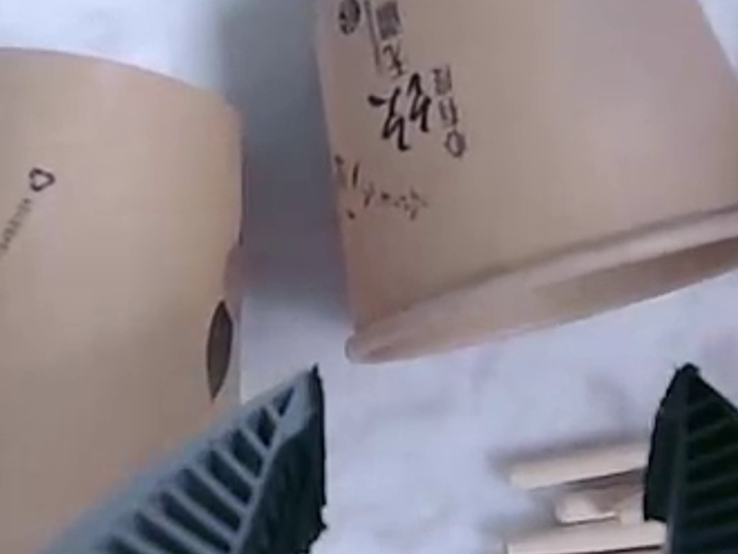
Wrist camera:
* **range to pixel [258, 253] (cm):** 19
* **sensor-to-pixel [479, 197] distance (cm):** 13
* **pixel [3, 150] distance from lens (cm):** 14
